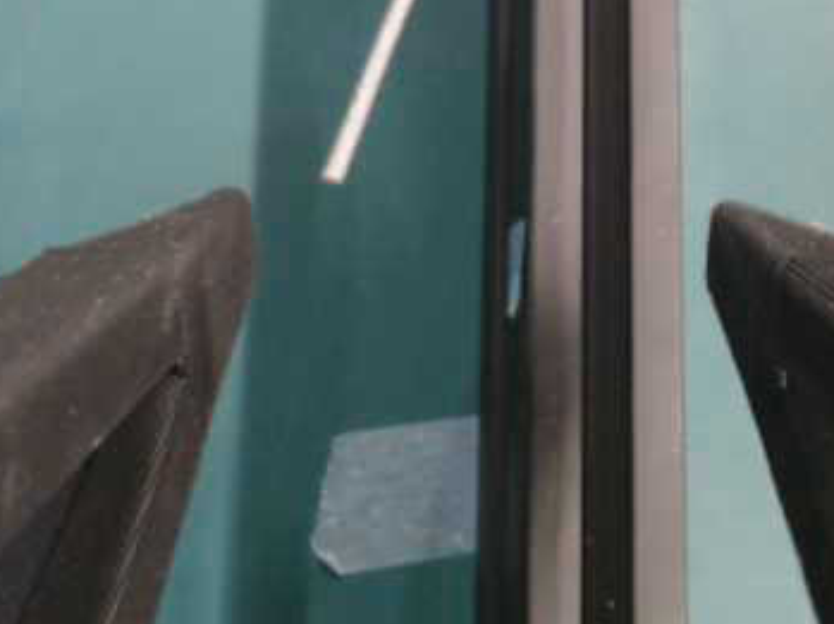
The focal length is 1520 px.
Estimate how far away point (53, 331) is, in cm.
11.3
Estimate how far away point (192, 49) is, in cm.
21.0
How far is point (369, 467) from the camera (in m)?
0.202
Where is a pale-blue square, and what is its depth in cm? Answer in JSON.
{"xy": [397, 493], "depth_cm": 20.2}
